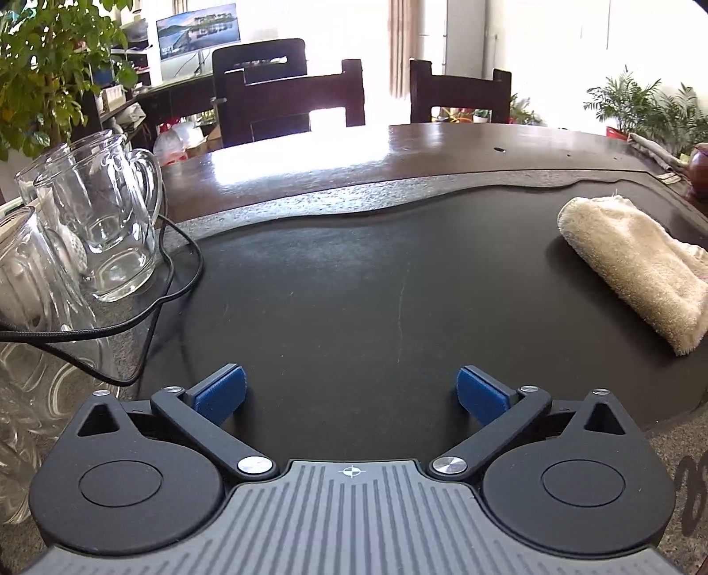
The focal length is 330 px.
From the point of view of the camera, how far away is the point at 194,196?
12.48 inches

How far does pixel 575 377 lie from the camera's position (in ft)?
0.489

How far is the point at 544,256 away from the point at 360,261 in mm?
146

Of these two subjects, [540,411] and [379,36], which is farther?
[379,36]

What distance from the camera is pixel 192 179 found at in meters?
0.355

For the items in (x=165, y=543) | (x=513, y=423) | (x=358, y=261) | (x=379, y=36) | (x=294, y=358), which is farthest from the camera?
(x=379, y=36)

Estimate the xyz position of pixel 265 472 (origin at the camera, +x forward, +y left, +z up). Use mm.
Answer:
(60, 18, -37)

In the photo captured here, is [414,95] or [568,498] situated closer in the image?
[568,498]

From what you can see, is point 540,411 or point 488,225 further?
point 488,225

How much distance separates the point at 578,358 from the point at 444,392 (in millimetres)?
88

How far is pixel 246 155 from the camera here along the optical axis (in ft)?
1.321

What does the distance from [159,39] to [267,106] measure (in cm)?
185.9

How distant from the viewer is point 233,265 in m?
0.226

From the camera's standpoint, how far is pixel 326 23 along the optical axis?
245.7 cm

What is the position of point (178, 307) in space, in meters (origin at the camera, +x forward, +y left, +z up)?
(0.195, 0.112, -0.008)

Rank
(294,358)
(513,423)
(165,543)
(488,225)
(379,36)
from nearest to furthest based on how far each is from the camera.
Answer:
1. (165,543)
2. (513,423)
3. (294,358)
4. (488,225)
5. (379,36)

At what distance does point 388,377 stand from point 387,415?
0.068 ft

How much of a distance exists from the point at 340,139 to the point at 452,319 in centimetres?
34.2

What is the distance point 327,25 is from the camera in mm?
2485

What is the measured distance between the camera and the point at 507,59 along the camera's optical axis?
95.23 inches

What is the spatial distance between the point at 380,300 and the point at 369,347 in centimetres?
3.5

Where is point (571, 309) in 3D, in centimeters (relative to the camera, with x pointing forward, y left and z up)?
(18.6, -14.6, -1.0)

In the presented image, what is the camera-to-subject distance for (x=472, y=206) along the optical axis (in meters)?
0.284
